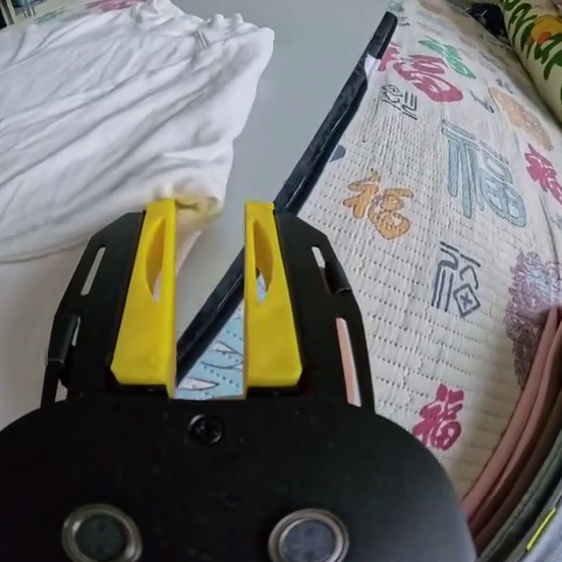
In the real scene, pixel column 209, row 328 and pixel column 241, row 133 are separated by 7.1 inches, point to point.
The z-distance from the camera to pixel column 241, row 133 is 9.7 inches.
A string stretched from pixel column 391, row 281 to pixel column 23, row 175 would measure 13.7 inches.
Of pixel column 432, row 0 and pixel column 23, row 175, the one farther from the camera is pixel column 432, row 0.
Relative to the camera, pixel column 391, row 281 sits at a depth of 9.4 inches.
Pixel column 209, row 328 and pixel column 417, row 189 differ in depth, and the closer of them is pixel column 209, row 328.
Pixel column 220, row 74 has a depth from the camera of 10.7 inches.
